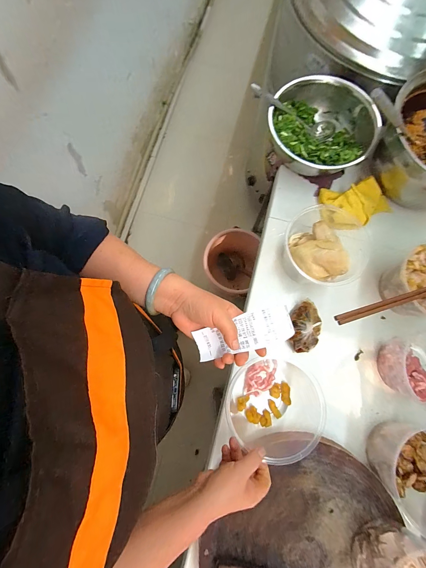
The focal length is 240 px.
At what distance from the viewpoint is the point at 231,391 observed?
0.513 m

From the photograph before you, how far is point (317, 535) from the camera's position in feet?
1.432

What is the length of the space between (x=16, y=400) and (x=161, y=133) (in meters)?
1.817

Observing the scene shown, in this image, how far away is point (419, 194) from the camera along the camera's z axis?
22.57 inches

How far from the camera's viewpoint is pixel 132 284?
338mm

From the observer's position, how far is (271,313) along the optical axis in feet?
1.121

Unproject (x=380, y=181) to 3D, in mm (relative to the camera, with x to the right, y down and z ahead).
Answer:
(430, -263, 627)

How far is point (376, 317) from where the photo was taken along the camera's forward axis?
22.20 inches

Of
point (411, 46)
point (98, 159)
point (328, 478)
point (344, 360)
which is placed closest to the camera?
point (328, 478)

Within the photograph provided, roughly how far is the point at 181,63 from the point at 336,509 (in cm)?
241.0

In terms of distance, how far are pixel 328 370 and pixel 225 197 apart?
1.191 meters

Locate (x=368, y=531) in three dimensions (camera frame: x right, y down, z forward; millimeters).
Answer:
(267, 425, 419)

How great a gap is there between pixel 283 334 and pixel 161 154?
1.627m

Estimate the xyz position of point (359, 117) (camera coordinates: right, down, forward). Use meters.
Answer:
(0.376, -0.427, 0.627)

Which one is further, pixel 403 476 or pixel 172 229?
pixel 172 229

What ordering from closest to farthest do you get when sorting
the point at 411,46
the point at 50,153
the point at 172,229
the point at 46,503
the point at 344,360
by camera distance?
the point at 46,503
the point at 344,360
the point at 411,46
the point at 50,153
the point at 172,229

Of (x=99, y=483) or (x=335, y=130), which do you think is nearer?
(x=99, y=483)

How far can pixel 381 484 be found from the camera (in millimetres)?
464

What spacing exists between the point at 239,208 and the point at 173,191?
0.471m

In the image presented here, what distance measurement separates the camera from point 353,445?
50.5 cm

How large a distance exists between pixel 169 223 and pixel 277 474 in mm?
1350

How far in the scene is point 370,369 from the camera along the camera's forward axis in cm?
53.6

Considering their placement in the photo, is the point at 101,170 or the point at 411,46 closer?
the point at 411,46
